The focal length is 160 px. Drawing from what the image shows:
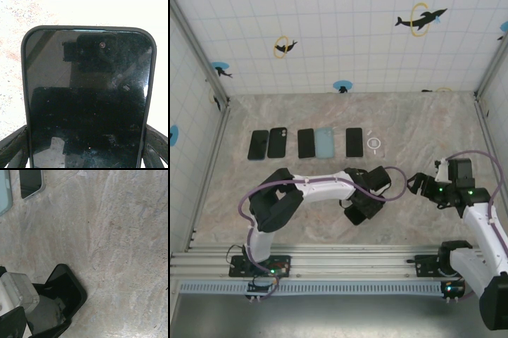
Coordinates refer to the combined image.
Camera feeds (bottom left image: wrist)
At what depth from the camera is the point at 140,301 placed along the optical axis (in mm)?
180

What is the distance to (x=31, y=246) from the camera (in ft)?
1.054

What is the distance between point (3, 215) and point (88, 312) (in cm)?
31.0

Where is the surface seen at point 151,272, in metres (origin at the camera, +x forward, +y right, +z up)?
(0.172, 0.075, -0.021)

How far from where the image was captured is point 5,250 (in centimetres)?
38.8

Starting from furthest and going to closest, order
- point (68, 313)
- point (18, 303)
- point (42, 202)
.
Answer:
point (42, 202), point (68, 313), point (18, 303)

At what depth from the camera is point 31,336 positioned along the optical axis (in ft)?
0.628

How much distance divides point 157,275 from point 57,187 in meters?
0.213

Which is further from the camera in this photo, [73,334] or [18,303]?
[73,334]

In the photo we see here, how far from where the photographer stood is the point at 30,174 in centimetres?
31.6

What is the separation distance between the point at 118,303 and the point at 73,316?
0.083m

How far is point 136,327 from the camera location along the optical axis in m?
0.182

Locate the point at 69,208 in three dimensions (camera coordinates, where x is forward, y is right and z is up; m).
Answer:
(0.257, -0.022, 0.071)

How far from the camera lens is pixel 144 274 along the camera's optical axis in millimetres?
177

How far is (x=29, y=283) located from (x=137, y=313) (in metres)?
0.127

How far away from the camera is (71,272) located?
246 millimetres

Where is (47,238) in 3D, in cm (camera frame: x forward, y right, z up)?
(28.9, -6.2, 2.7)

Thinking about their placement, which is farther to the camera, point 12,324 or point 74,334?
point 74,334

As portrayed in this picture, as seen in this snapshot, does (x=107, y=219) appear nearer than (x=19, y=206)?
Yes

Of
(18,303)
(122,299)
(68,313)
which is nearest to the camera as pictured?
(18,303)

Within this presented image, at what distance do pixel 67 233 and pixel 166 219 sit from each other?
0.149 metres

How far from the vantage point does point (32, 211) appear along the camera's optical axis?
322 millimetres

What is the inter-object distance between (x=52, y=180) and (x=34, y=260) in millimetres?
148
